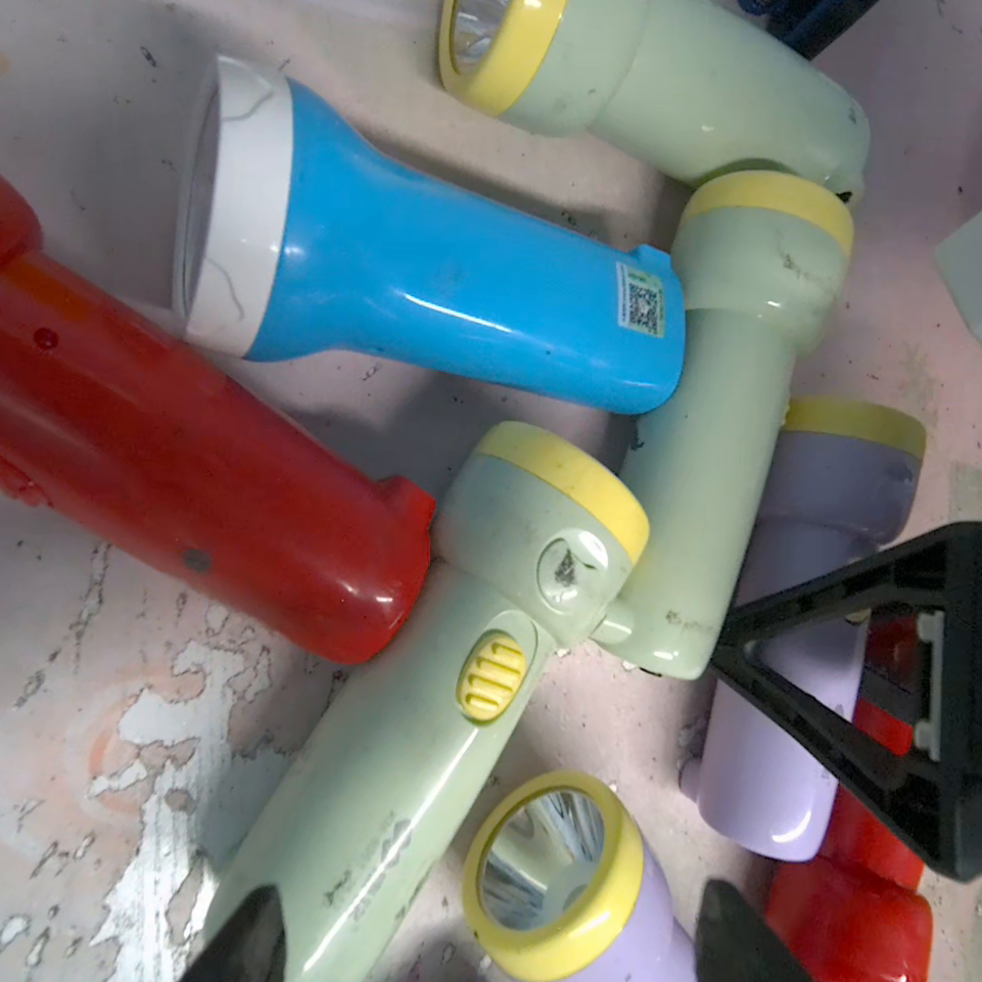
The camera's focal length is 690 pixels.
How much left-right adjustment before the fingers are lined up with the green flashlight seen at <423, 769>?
left 13 mm
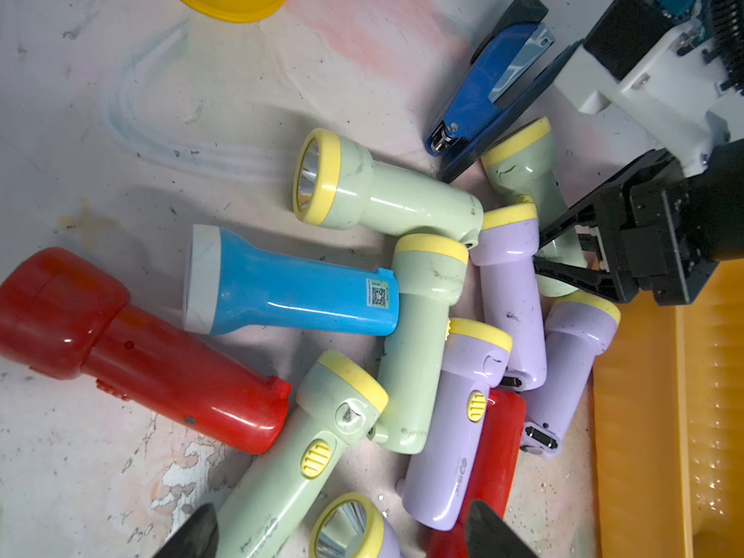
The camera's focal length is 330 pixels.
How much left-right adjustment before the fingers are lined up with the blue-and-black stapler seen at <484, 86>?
right 99 mm
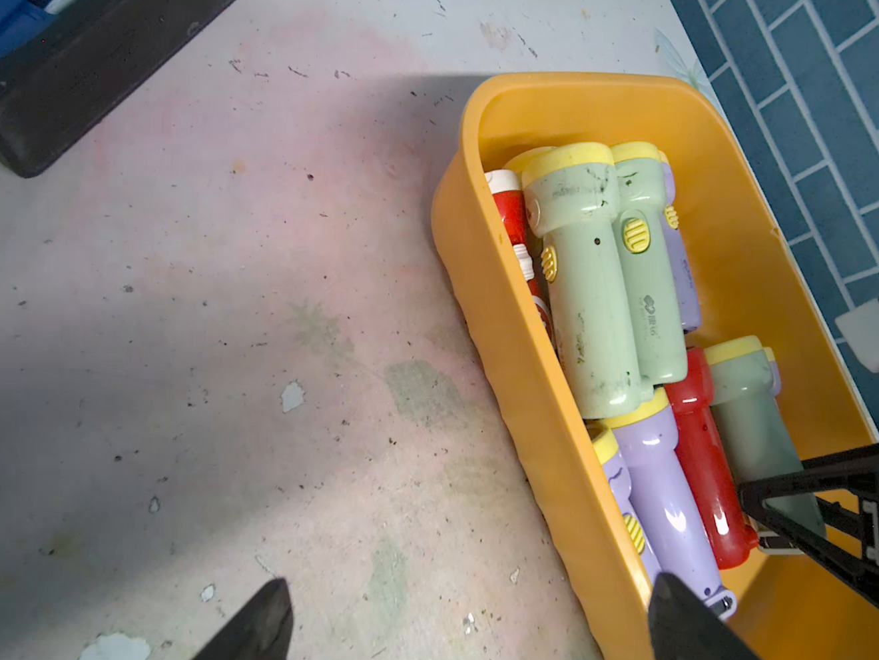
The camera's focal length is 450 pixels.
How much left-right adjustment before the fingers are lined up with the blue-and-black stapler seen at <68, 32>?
left 143 mm
